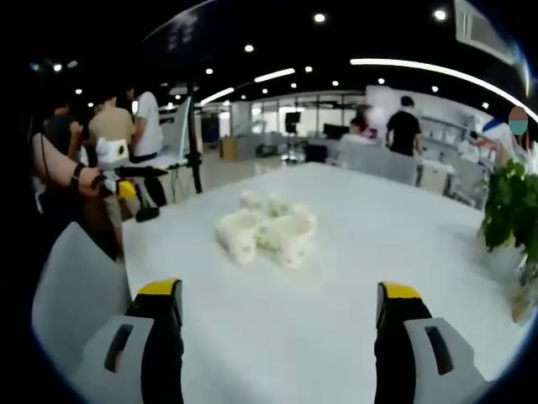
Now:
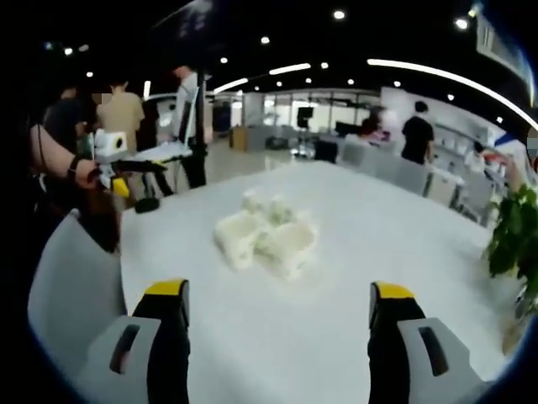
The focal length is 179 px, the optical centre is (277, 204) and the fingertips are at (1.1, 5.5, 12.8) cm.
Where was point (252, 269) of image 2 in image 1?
[255, 262]
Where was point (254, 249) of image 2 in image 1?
[256, 243]
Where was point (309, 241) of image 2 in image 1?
[307, 228]
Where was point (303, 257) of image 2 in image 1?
[302, 244]
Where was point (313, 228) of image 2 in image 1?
[310, 216]
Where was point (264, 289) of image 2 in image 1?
[268, 279]
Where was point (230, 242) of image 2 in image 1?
[234, 237]
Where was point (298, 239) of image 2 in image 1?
[296, 226]
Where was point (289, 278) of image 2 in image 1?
[290, 266]
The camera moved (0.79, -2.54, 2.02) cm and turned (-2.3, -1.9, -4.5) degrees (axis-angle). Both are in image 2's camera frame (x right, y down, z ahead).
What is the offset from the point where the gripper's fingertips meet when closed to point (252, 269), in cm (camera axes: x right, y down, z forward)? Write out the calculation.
In image 1: (255, 262)
Lens distortion: small
Corrected for the turn = (255, 262) rotated by (2.3, 1.9, 4.5) degrees = (257, 252)
Disparity in y = 252 − 269 = -17 px
Pixels from centre = 252 − 204 = 48 px
Depth = (focal length × move down − pixels from centre × move ahead) ÷ disparity = (179 × (-2.54) − 48 × 2.02) ÷ (-17) = (-454.66 − 96.96) ÷ (-17) = -551.62 ÷ (-17) = 32.4 cm
Right of the camera ≈ -4.9 cm
Down from the camera ≈ 12.5 cm
Offset = (right, down, depth) − fingertips = (-4.9, 12.5, 32.4) − (1.1, 5.5, 12.8) = (-6.0, 7.0, 19.6) cm
Is that point where the fingertips would close? no
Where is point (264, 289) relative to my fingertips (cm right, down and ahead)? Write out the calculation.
In image 1: (268, 279)
Lens distortion: too large to triangulate
Depth by eye ≈ 28.3 cm
Right of the camera ≈ -2.3 cm
Down from the camera ≈ 14.6 cm
Offset = (right, down, depth) − fingertips = (-2.3, 14.6, 28.3) − (1.1, 5.5, 12.8) = (-3.4, 9.1, 15.5) cm
Is that point where the fingertips would close? no
